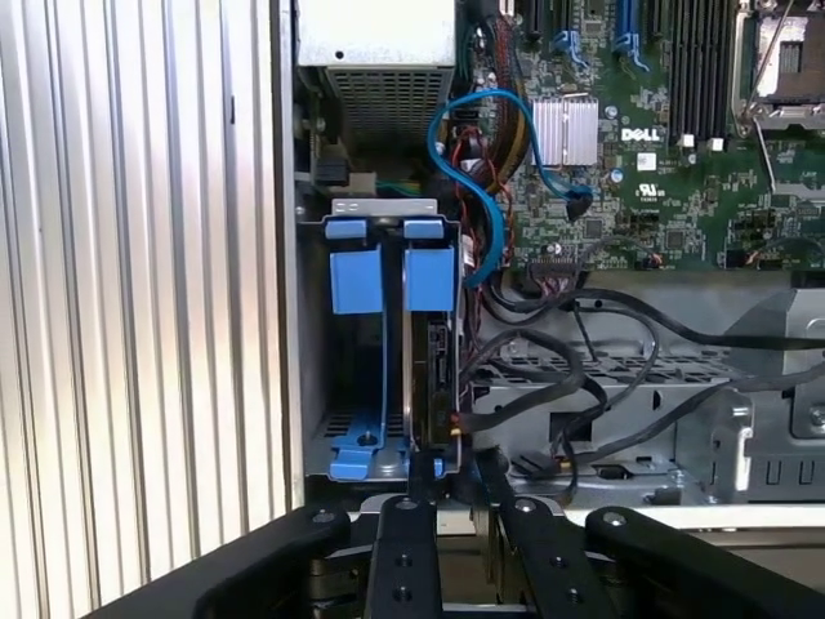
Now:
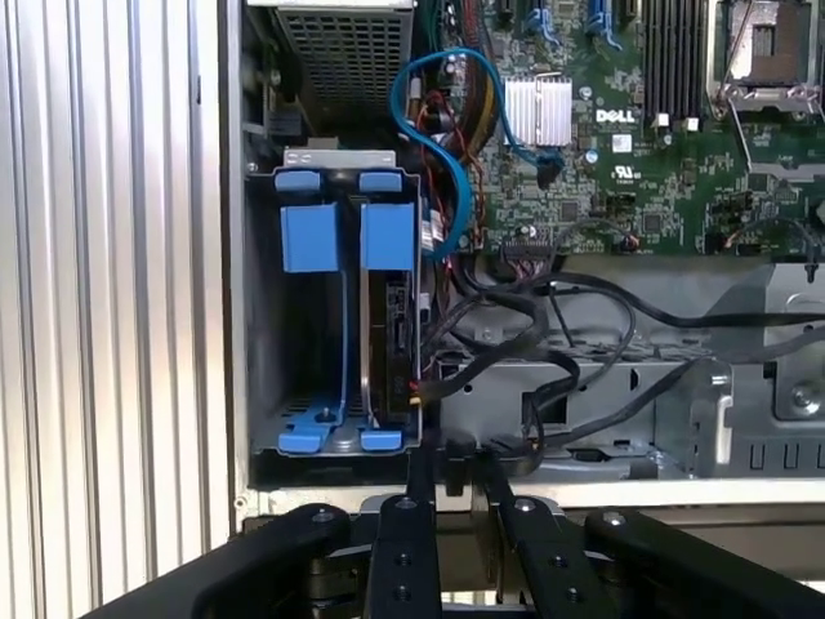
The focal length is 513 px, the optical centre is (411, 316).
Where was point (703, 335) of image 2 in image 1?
[722, 348]
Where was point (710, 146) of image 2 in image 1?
[734, 163]
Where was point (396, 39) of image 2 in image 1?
[436, 87]
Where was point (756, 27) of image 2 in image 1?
[783, 44]
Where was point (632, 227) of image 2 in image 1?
[655, 244]
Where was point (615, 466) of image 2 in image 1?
[638, 484]
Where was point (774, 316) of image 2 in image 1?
[793, 340]
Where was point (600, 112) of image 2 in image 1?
[625, 131]
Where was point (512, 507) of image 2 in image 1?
on the gripper
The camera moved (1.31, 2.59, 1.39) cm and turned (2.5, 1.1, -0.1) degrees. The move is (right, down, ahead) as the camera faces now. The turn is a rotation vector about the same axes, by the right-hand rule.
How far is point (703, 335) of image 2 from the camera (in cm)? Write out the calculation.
Same point in image 1: (722, 348)
Lens distortion: small
Corrected for the turn = (722, 348) rotated by (-2.5, -1.1, 0.1) degrees = (710, 371)
Parallax in y = 371 - 335 = 36 px
Pixels from centre = 371 - 316 = 55 px
Depth = (focal length * move down - pixels from centre * move ahead) / parallax = (513 * 2.59 - 55 * 1.39) / 36 = (1328.67 - 76.45) / 36 = 1252.22 / 36 = 34.8 cm
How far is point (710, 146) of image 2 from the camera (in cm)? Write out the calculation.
Same point in image 1: (734, 163)
Lens distortion: small
Corrected for the turn = (734, 163) rotated by (-2.5, -1.1, 0.1) degrees = (717, 189)
Parallax in y = 189 - 146 = 43 px
Pixels from centre = 189 - 316 = -127 px
Depth = (focal length * move down - pixels from centre * move ahead) / parallax = (513 * 2.59 - (-127) * 1.39) / 43 = (1328.67 - (-176.53)) / 43 = 1505.2 / 43 = 35.0 cm
